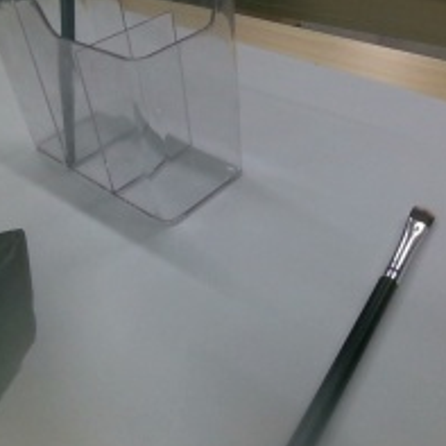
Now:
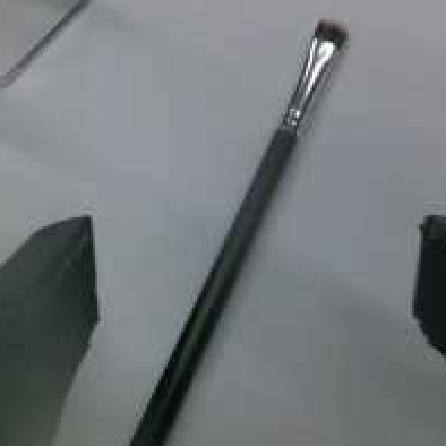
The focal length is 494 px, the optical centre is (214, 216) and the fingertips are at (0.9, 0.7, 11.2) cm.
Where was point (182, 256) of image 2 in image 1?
[305, 358]
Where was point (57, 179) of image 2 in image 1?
[208, 292]
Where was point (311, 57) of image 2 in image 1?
[406, 231]
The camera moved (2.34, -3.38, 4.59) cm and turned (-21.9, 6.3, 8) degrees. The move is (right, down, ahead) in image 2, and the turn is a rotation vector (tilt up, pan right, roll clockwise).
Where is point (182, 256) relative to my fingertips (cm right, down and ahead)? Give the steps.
Same point in image 1: (305, 358)
Lens distortion: small
With the camera's turn undone = (305, 358) rotated by (21.9, -6.3, -8) degrees = (252, 155)
Shift in y = 155 - 256 = -101 px
Pixels from centre = 155 - 216 = -61 px
Depth = (focal length · move down - pixels from centre · move ahead) / shift = (494 · (-3.38) - (-61) · 4.59) / (-101) = (-1669.72 - (-279.99)) / (-101) = -1389.73 / (-101) = 13.8 cm
Right of the camera = (x - centre x) · depth / focal length = (182 - 214) · 13.8 / 494 = -0.9 cm
Down from the camera = (y - centre y) · depth / focal length = (256 - 216) · 13.8 / 494 = 1.1 cm
Offset = (right, down, depth) - fingertips = (-0.9, 1.1, 13.8) - (0.9, 0.7, 11.2) = (-1.8, 0.4, 2.6) cm
Would closing now pinch that exact spot? no
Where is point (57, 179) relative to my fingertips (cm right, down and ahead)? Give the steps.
Same point in image 1: (208, 292)
Lens distortion: small
With the camera's turn undone = (208, 292) rotated by (21.9, -6.3, -8) degrees = (150, 105)
Shift in x = 150 - 57 = 93 px
Pixels from centre = 150 - 214 = -64 px
Depth = (focal length · move right - pixels from centre · move ahead) / shift = (494 · 2.34 - (-64) · 4.59) / 93 = (1155.96 - (-293.76)) / 93 = 1449.72 / 93 = 15.6 cm
Right of the camera = (x - centre x) · depth / focal length = (57 - 214) · 15.6 / 494 = -5.0 cm
Down from the camera = (y - centre y) · depth / focal length = (179 - 216) · 15.6 / 494 = -1.2 cm
Offset = (right, down, depth) - fingertips = (-5.0, -1.2, 15.6) - (0.9, 0.7, 11.2) = (-5.9, -1.9, 4.4) cm
Would closing now pinch that exact spot? no
